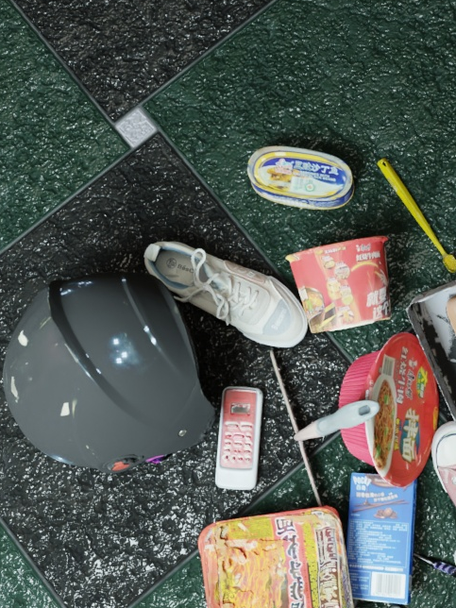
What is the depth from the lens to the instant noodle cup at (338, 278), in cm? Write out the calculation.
Edge pixels: (287, 260), (388, 239)
True size across the view ≈ 13.6 cm
Apparent size = sqrt((388 - 287)^2 + (260 - 239)^2) = 103 px
Focal length ≈ 870 px
Depth = focal length * true size / apparent size = 870 * 13.6 / 103 = 114.9 cm
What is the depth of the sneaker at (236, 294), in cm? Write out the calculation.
Edge pixels: (149, 244), (306, 334)
True size across the view ≈ 24.2 cm
Apparent size = sqrt((306 - 149)^2 + (334 - 244)^2) = 181 px
Depth = focal length * true size / apparent size = 870 * 24.2 / 181 = 116.3 cm
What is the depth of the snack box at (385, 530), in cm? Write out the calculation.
Edge pixels: (378, 474), (368, 601)
True size across the view ≈ 16.4 cm
Apparent size = sqrt((378 - 368)^2 + (601 - 474)^2) = 127 px
Depth = focal length * true size / apparent size = 870 * 16.4 / 127 = 112.3 cm
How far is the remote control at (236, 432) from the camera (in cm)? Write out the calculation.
Edge pixels: (243, 386), (234, 490)
True size across the view ≈ 13.9 cm
Apparent size = sqrt((243 - 234)^2 + (490 - 386)^2) = 104 px
Depth = focal length * true size / apparent size = 870 * 13.9 / 104 = 116.3 cm
